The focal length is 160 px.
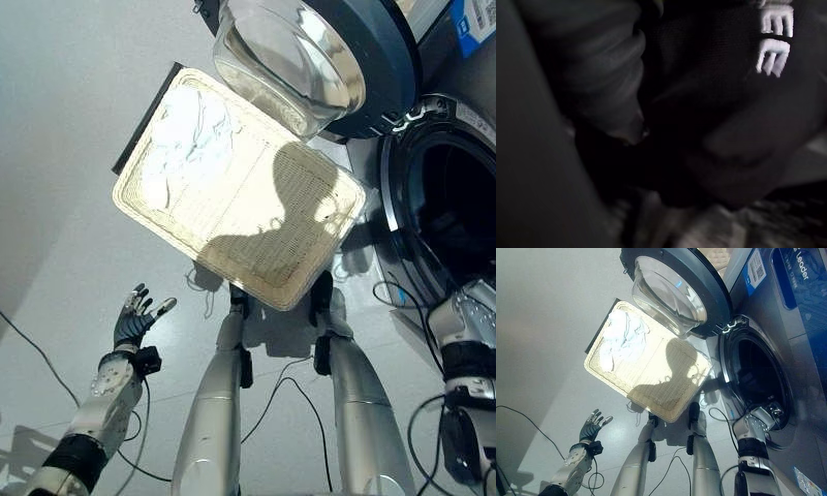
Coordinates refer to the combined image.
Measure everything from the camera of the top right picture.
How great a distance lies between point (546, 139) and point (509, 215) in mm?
38

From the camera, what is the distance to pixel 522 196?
7.4 centimetres

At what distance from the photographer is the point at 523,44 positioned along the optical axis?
0.065 meters

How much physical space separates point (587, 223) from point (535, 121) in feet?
0.183

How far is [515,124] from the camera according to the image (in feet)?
0.218

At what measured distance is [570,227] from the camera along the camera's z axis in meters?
0.086

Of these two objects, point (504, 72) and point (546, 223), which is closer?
point (504, 72)

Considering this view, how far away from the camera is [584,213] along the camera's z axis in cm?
8.2

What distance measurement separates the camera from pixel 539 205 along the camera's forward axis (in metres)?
0.077

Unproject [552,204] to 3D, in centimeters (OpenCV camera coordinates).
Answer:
(-5.0, 3.6, 8.1)

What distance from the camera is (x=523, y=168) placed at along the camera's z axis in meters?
0.070

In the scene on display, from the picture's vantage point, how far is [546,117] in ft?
0.213

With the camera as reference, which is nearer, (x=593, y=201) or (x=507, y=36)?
(x=507, y=36)

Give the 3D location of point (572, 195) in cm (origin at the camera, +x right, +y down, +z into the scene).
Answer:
(-3.7, 2.9, 7.5)

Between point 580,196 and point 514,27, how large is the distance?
0.076 metres

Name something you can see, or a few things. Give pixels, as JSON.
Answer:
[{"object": "black garment", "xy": [729, 103]}]

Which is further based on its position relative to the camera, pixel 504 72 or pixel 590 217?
pixel 590 217
